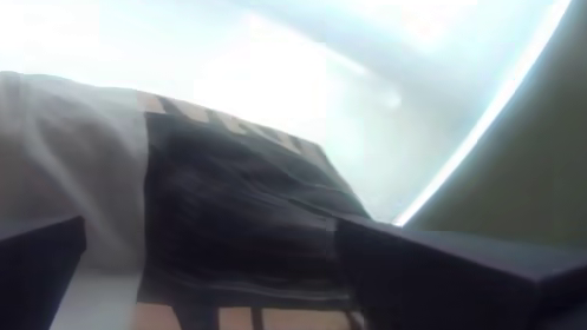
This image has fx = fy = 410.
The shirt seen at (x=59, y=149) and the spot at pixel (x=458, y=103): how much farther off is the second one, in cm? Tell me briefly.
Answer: Estimated 41.2 cm.
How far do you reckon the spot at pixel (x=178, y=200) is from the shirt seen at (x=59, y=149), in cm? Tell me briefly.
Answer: Close to 6.7 cm.
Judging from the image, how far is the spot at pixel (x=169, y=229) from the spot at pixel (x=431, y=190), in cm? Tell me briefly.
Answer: Roughly 59.7 cm in a straight line.
